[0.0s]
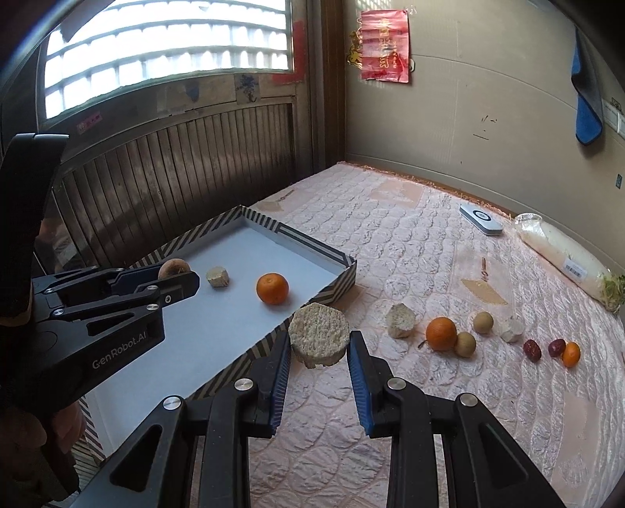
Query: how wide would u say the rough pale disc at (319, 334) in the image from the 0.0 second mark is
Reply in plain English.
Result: The rough pale disc at (319, 334) in the image from the 0.0 second mark: about 1.1 inches.
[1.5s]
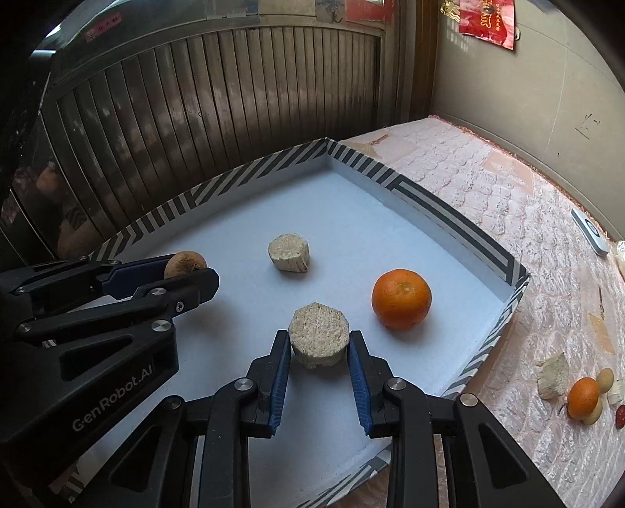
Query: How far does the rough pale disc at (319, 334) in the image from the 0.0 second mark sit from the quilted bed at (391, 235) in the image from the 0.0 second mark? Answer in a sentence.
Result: I'd say 11.2 inches.
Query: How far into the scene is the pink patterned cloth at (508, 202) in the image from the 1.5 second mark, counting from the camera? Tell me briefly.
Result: About 8.6 inches from the camera.
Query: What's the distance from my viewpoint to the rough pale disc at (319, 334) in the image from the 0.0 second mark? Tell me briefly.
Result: Close to 4.4 inches.
